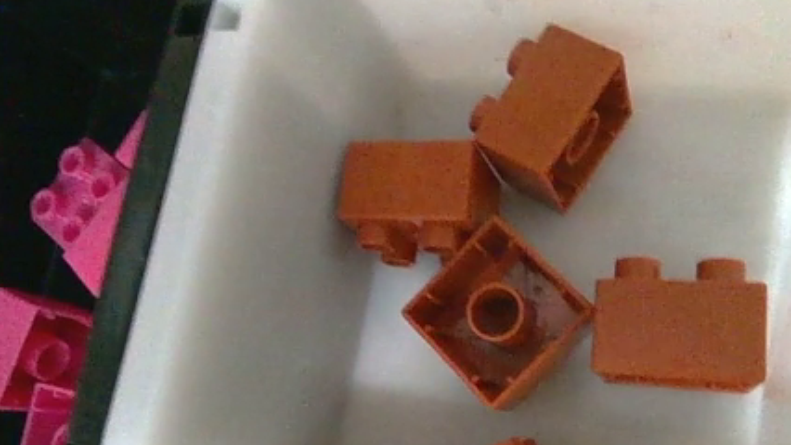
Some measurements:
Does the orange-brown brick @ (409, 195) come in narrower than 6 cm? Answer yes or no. Yes.
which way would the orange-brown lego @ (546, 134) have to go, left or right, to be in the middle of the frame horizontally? Left.
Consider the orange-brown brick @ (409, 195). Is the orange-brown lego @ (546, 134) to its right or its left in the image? Right.
